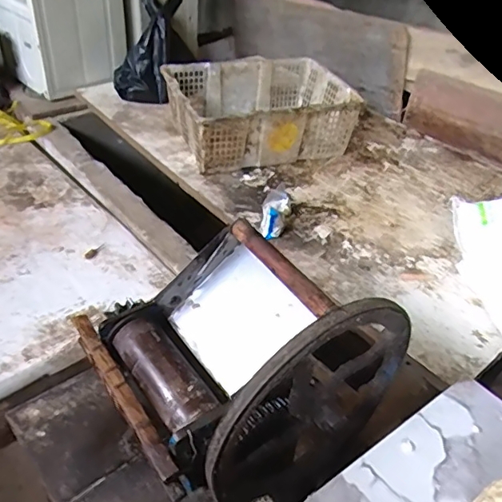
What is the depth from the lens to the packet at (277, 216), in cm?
109.4
